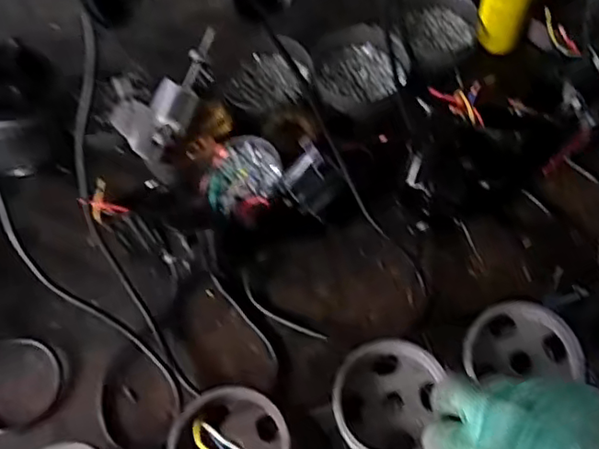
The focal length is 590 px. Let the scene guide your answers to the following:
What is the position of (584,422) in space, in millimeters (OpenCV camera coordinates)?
(163, 112, 332)

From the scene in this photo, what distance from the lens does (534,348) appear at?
47.2cm

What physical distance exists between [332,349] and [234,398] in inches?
8.20

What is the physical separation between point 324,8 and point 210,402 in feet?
2.23

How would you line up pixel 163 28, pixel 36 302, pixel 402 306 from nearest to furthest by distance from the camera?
pixel 402 306
pixel 36 302
pixel 163 28

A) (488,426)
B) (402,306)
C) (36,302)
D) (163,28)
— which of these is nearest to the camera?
(488,426)

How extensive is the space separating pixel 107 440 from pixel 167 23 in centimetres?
57.8

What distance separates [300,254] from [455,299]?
0.20 m

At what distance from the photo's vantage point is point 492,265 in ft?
2.21

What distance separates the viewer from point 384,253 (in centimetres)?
72.0

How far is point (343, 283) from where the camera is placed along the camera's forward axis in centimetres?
70.9

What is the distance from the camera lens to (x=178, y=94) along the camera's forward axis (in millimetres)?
777

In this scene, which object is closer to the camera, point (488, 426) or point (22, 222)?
point (488, 426)

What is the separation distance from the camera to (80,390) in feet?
2.24

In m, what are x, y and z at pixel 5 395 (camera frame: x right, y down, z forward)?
(-0.320, 0.185, 0.695)

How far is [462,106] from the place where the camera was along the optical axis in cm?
68.1

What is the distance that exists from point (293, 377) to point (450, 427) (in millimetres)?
302

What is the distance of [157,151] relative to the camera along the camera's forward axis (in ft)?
2.53

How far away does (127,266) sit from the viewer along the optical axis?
0.72m

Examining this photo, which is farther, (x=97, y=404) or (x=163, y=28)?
(x=163, y=28)

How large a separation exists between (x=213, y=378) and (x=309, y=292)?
0.14m

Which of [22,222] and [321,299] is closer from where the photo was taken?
[321,299]

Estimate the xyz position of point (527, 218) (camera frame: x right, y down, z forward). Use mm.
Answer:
(286, -8, 713)
